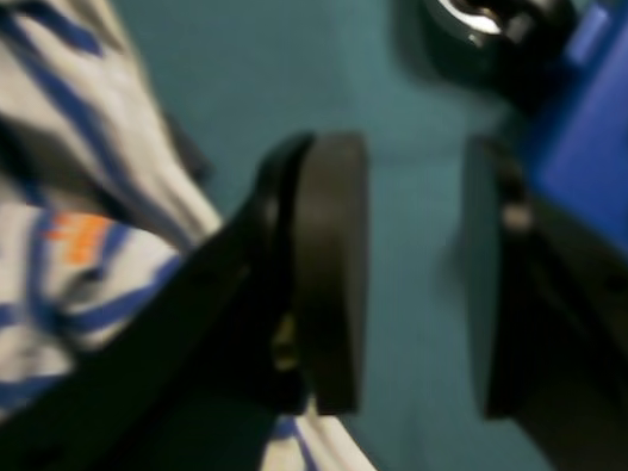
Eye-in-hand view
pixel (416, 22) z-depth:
19 cm
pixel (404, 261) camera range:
20 cm
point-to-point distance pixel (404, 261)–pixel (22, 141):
11 cm
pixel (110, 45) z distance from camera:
16 cm
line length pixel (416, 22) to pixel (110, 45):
9 cm
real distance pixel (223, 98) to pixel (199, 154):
2 cm
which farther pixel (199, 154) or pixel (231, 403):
Pixel (199, 154)
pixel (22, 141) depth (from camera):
17 cm
